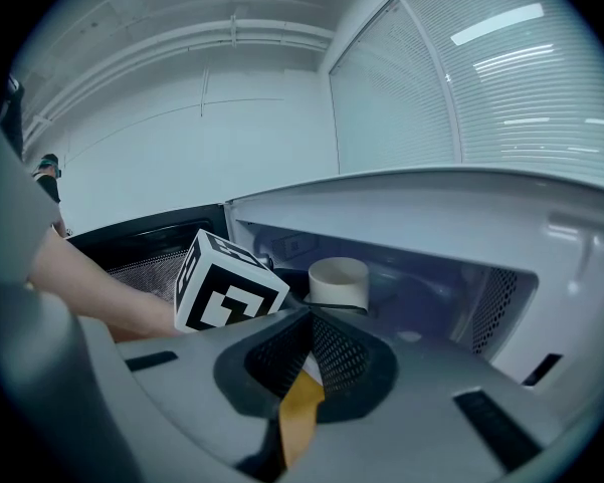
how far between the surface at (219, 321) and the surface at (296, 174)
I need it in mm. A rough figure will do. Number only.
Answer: 1704
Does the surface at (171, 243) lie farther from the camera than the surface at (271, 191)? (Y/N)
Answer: Y.
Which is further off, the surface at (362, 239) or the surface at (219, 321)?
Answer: surface at (219, 321)
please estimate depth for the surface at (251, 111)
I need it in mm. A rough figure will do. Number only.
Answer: 1326
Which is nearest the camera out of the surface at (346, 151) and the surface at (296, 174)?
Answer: surface at (346, 151)
